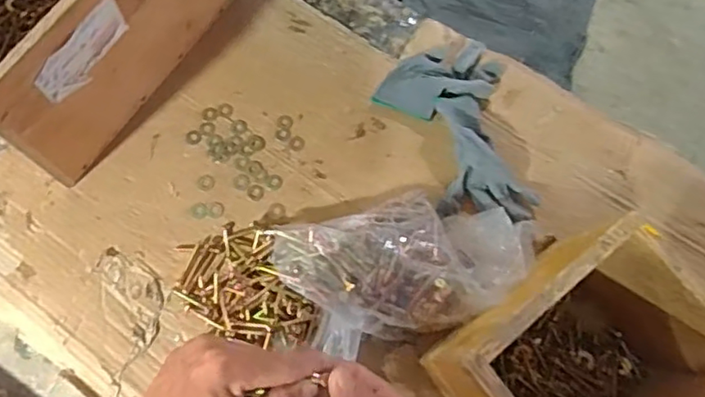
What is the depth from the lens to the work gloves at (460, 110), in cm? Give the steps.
Opposite edges: (467, 40), (515, 222)
True size parallel to the image plane ≈ 22.4 cm
Apparent size = √((515 - 467)² + (222 - 40)²) = 188 px
Focal length ≈ 600 px
Distance from the camera = focal length · true size / apparent size = 600 · 22.4 / 188 = 71.5 cm
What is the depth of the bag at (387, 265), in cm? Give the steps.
Opposite edges: (286, 287), (531, 224)
True size parallel to the image plane ≈ 27.0 cm
Apparent size = √((531 - 286)² + (287 - 224)²) = 253 px
Distance from the camera = focal length · true size / apparent size = 600 · 27.0 / 253 = 64.0 cm
